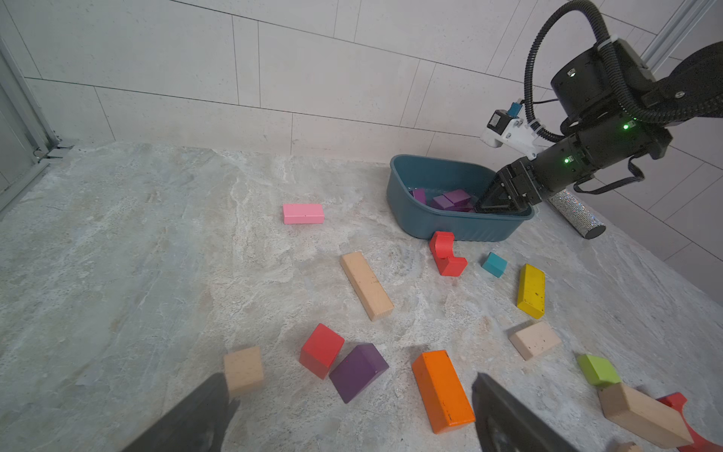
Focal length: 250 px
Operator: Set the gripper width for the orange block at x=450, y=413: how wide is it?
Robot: 3.8cm
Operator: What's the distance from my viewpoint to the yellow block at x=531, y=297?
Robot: 35.1cm
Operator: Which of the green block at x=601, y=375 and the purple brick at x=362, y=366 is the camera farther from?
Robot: the green block
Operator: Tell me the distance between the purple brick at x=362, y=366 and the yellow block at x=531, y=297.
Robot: 26.9cm
